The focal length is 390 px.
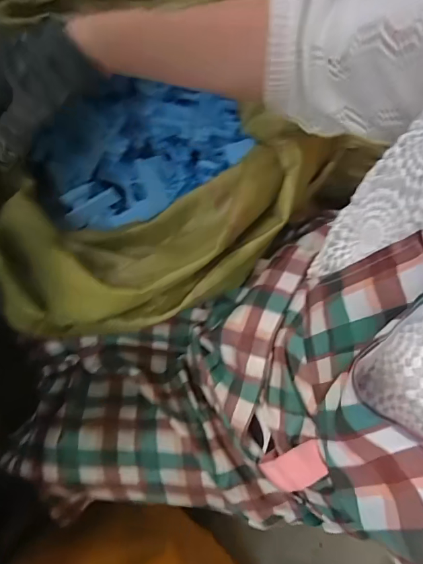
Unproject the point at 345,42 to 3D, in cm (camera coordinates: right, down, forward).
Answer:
(9.5, -17.2, 29.9)

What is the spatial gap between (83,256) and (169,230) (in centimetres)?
10.3

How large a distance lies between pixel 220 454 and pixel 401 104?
0.367m

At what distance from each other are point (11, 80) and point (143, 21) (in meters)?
0.108

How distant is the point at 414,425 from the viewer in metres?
0.229

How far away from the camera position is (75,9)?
17.83 inches

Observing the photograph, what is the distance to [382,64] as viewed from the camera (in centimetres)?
28.3

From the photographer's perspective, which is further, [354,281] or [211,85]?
[211,85]

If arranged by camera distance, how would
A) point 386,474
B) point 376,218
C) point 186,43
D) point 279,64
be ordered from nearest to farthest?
point 386,474, point 376,218, point 186,43, point 279,64

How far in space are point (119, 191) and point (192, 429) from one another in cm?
38.1

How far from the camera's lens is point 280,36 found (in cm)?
37.3

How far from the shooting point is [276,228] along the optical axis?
39.8 cm

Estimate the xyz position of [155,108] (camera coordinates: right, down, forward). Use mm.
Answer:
(-85, -249, 569)

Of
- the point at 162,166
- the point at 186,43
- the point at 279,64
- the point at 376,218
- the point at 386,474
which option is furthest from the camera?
the point at 162,166

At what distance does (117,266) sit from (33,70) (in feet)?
0.673

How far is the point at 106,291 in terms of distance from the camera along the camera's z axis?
1.136 ft

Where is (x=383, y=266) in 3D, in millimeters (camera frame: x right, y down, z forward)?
(104, -8, 248)

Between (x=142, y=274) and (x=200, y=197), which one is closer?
(x=142, y=274)

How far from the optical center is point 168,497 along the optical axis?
43.5cm

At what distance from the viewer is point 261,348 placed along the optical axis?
1.250ft

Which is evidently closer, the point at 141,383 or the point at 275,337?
the point at 275,337

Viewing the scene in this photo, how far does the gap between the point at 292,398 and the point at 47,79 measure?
329mm

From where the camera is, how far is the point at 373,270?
0.254 metres
